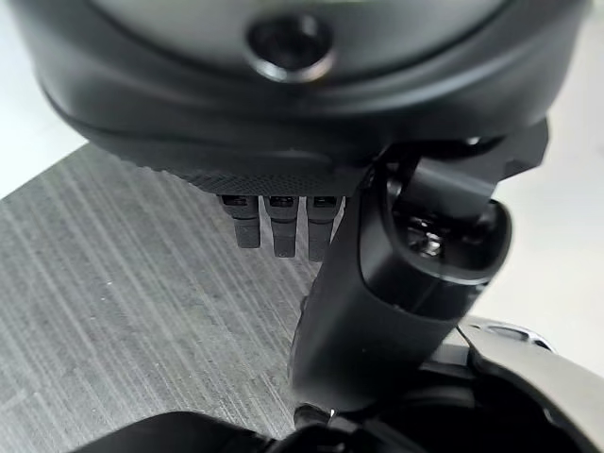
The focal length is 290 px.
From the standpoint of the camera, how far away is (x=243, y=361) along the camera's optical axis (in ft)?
1.802

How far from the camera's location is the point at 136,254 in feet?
1.852

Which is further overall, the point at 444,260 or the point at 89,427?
the point at 89,427

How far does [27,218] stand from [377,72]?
0.785 meters

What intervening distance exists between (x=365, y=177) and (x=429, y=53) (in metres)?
0.028

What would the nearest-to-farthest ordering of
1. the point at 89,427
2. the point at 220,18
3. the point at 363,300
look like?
the point at 220,18 → the point at 363,300 → the point at 89,427

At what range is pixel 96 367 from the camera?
545mm

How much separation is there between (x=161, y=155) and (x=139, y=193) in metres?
0.612

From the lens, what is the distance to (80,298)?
1.819 feet

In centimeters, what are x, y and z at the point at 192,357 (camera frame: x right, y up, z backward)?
(-23.3, -22.5, -54.8)

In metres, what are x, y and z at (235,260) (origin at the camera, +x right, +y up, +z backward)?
(-0.154, -0.043, -0.554)

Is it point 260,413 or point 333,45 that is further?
point 260,413

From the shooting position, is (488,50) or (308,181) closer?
(488,50)

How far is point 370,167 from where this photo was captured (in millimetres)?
68

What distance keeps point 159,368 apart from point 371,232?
0.626 meters

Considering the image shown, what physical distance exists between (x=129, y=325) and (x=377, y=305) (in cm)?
62.8

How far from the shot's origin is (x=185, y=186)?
1.880 ft

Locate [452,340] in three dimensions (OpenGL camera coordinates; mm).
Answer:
(37, -28, -78)

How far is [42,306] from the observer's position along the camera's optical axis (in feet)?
1.810

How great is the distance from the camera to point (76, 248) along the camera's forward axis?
1.859ft

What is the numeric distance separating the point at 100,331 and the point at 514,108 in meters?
0.697

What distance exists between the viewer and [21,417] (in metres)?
0.539

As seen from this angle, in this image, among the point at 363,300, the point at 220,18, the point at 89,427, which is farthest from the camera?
the point at 89,427
